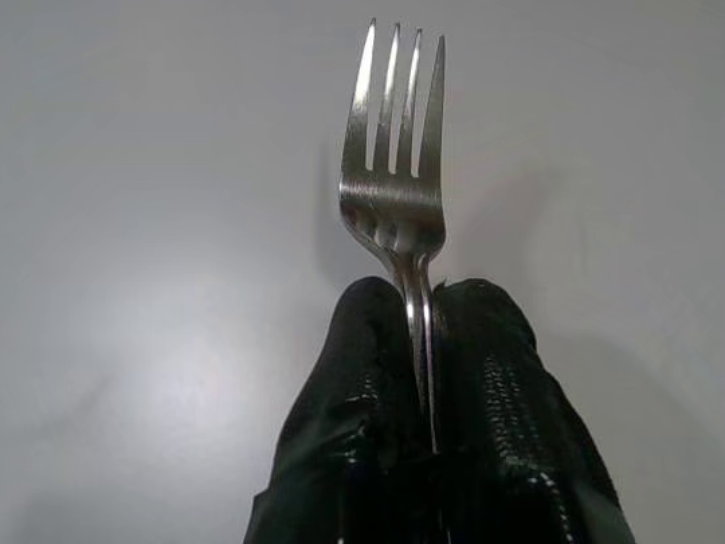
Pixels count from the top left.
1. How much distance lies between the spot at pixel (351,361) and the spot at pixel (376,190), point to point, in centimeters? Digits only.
5.5
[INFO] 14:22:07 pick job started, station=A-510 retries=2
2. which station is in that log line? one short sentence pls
The station is A-510.
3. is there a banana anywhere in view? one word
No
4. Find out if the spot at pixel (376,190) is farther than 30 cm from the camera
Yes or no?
no
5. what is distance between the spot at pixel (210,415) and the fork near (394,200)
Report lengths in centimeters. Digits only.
7.1
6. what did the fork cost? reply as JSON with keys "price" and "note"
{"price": null, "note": "can't tell the price from a photo"}
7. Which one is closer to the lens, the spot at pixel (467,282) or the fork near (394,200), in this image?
spot at pixel (467,282)
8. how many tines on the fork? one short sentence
The fork has four tines.
